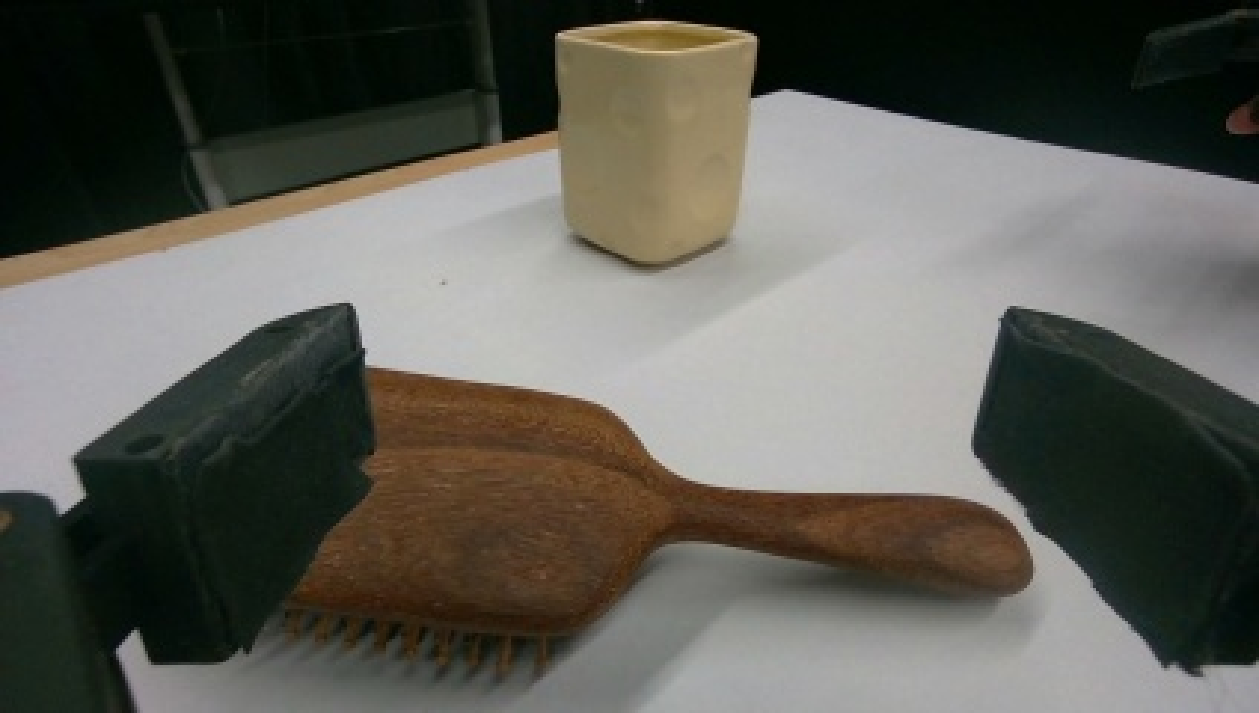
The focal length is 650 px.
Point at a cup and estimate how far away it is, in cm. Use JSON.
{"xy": [654, 78], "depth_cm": 29.0}
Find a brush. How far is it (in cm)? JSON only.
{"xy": [512, 518], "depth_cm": 15.9}
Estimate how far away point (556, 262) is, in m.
0.36
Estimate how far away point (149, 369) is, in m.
0.27
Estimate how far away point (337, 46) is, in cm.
155.2
